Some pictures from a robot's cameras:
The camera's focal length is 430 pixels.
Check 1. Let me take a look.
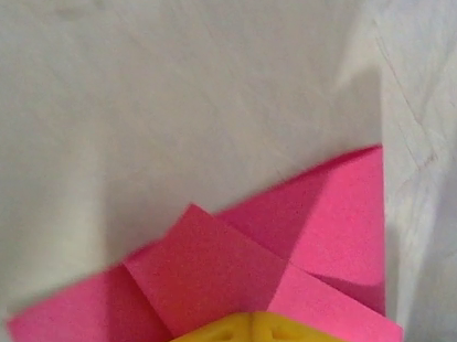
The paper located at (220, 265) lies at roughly 8.5 centimetres from the camera.
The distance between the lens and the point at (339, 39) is 10.5 centimetres.
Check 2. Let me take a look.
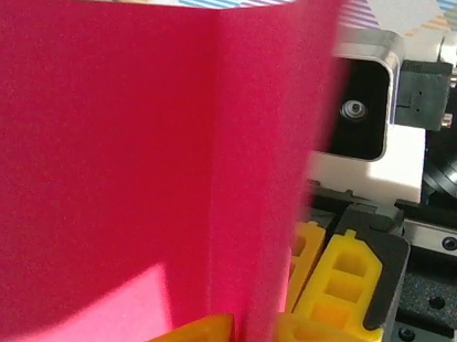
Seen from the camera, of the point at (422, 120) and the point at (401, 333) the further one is the point at (401, 333).
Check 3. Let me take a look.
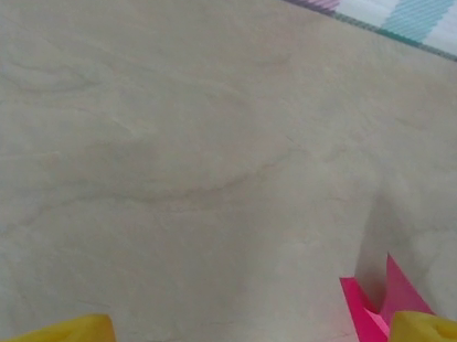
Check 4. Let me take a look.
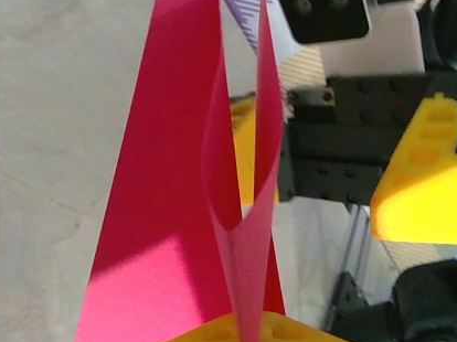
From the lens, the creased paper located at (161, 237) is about 15.1 centimetres away.
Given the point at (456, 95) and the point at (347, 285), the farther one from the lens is the point at (347, 285).
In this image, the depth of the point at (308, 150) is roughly 23.6 centimetres.
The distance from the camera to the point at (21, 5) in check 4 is 31.7 centimetres.
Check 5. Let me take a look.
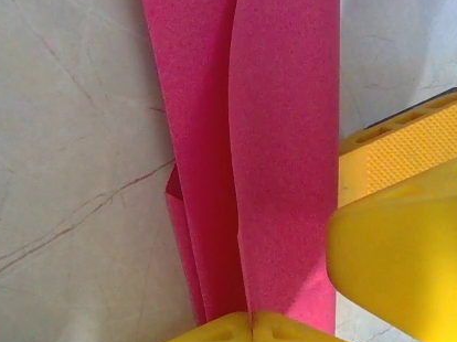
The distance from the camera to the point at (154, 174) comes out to 8.2 centimetres.
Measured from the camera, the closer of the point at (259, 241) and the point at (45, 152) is the point at (45, 152).
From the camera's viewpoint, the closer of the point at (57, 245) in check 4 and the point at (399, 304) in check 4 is the point at (57, 245) in check 4.
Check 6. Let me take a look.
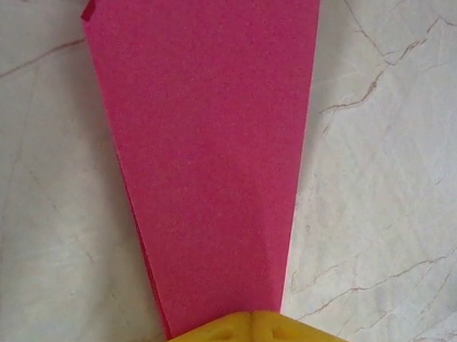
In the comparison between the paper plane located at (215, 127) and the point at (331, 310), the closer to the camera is the paper plane located at (215, 127).
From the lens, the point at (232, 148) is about 8.5 centimetres away.
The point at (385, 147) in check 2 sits 15.6 centimetres from the camera.
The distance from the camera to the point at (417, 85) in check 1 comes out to 13.4 centimetres.
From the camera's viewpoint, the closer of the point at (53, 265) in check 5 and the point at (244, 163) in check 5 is the point at (53, 265) in check 5.
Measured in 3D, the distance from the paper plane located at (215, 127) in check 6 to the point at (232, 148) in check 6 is 0.6 centimetres.
